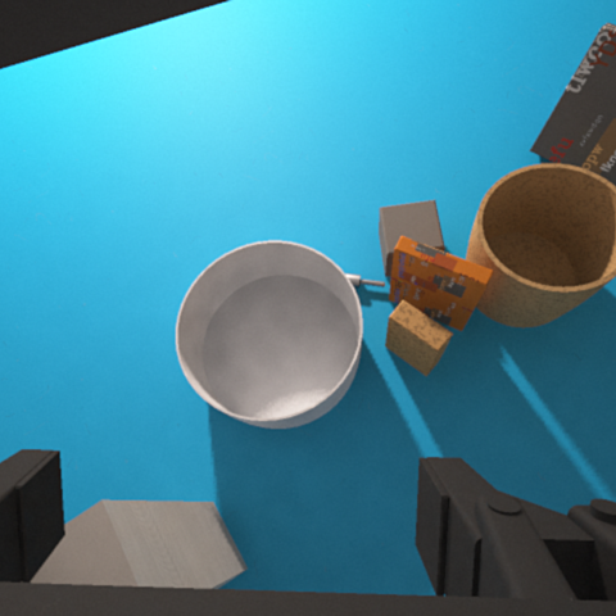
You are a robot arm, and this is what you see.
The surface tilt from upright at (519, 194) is 3 deg.
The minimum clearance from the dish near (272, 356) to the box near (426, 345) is 0.015 meters.
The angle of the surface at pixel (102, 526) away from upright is 90 deg.
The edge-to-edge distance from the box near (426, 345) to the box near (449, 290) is 0.019 meters.
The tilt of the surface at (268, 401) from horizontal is 0 deg.
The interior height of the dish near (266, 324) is 0.047 meters.
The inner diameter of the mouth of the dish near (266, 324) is 0.117 meters.
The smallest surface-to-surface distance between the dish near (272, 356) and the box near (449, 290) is 0.027 meters.
